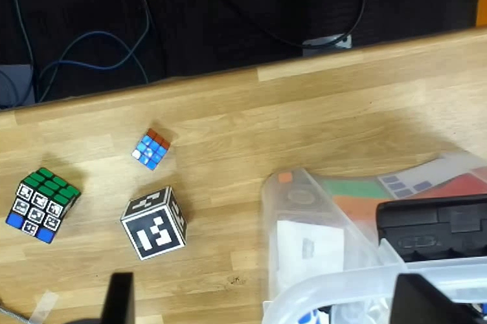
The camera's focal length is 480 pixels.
After the wrist spins the camera 360 degrees about its viewing axis, where does the patterned cube at (43, 205) appear, left or right?
A. right B. left
=> B
After turning the picture upside down, would the mini cube at (151, 149) end up nearer the bottom edge than the marker cube at (154, 224)?
A. yes B. no
=> A
Suppose a robot drags the marker cube at (154, 224) a little to the left. Relative to the image, is that away from the centre or toward the centre?
A. away from the centre B. toward the centre
=> A
From the camera's angle, does the mini cube at (151, 149) head right if it's pushed at the patterned cube at (43, 205)?
A. yes B. no
=> B
If you slide a card upward over the picture from the bottom, which of the mini cube at (151, 149) or the patterned cube at (43, 205) disappears sooner?
A. the mini cube B. the patterned cube
=> B
